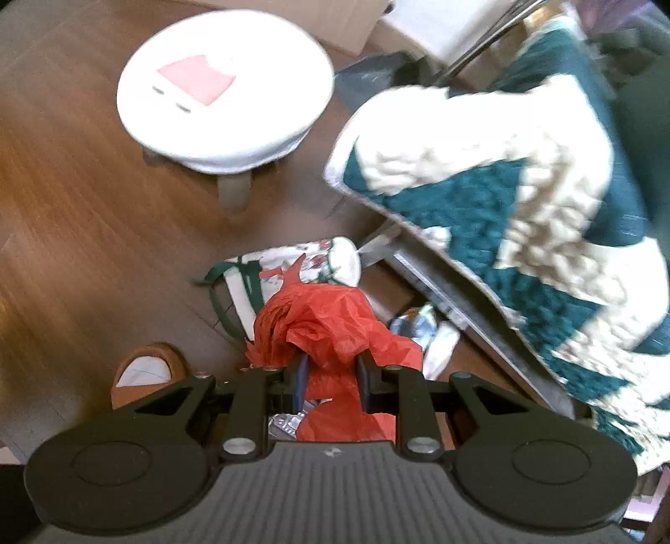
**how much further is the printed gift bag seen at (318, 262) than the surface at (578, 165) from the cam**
It's 12.3 inches deeper.

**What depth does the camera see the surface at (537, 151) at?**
Looks like 5.8 inches.

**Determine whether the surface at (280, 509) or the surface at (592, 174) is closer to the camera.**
The surface at (280, 509) is in front.

